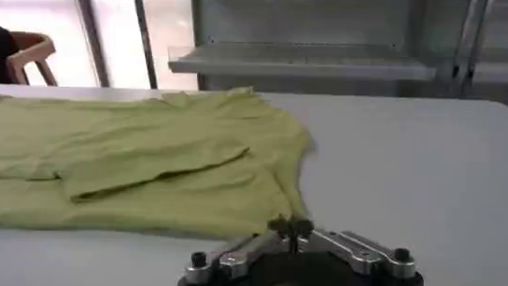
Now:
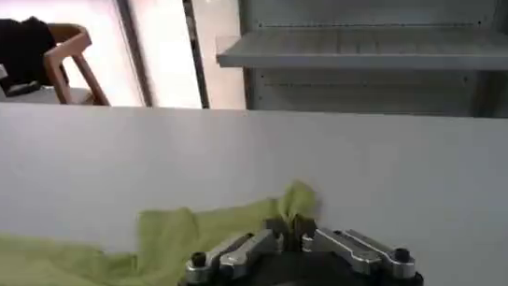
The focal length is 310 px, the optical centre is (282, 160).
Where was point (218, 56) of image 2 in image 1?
[171, 63]
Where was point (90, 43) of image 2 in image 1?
[53, 51]
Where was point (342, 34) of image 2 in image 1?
[280, 49]
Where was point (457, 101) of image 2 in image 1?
hidden
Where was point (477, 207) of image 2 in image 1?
[291, 129]
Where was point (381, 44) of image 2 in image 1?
[309, 58]
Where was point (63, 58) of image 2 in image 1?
[25, 63]
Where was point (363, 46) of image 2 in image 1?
[294, 59]
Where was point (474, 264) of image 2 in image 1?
[269, 148]
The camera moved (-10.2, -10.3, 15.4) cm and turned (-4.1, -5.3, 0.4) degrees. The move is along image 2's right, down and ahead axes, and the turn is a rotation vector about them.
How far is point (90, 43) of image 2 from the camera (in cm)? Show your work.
Match in image 1: (53, 51)
Lens distortion: small
Corrected for the turn = (53, 51) rotated by (4.1, 5.3, -0.4) degrees = (88, 34)
Parallax in y = 34 − 43 = -9 px, too small to triangulate
Estimated depth ≈ 139.1 cm
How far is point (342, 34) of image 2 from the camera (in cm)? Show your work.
Match in image 1: (280, 49)
Lens distortion: small
Corrected for the turn = (280, 49) rotated by (4.1, 5.3, -0.4) degrees = (308, 23)
Parallax in x = 308 − 342 = -34 px
Pixels from centre = 308 − 282 = 26 px
Depth = (focal length × move right − pixels from centre × move ahead) ÷ parallax = (310 × (-10.2) − 26 × 15.4) ÷ (-34) = (-3162 − 400.4) ÷ (-34) = -3562.4 ÷ (-34) = 104.8 cm
